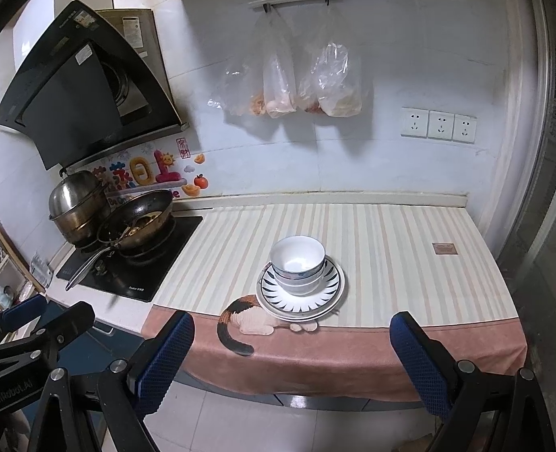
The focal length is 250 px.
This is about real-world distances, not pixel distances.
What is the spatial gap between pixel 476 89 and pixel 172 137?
1.072 m

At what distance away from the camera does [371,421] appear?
84.0 cm

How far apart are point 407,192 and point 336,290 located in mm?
502

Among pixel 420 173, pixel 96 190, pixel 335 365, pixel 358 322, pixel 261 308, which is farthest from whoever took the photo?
pixel 96 190

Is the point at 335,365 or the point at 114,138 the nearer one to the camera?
the point at 335,365

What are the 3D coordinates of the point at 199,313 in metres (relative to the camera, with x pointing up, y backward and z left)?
(-0.225, -0.603, 0.207)

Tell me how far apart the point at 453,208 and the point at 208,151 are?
936mm

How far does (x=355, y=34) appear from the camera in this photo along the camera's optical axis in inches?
20.58

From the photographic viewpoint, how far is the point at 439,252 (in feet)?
2.035

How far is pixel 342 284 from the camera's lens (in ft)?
1.824

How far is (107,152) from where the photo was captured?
2.716ft

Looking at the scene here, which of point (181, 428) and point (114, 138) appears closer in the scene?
point (114, 138)

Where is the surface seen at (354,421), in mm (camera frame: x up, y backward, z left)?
(-918, -863, -347)

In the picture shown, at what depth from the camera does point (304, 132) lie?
0.761 meters

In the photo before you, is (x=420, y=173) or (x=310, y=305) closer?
(x=310, y=305)

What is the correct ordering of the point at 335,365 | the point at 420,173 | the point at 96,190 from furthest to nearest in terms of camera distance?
the point at 96,190, the point at 420,173, the point at 335,365

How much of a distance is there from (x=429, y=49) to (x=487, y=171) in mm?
482

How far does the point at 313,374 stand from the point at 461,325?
0.371m

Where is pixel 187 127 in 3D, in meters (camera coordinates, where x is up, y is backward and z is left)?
(0.332, -0.758, 0.307)

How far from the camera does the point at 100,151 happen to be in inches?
32.92

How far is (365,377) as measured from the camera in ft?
1.467

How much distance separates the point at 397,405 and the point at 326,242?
0.801m

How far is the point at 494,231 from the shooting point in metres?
0.616
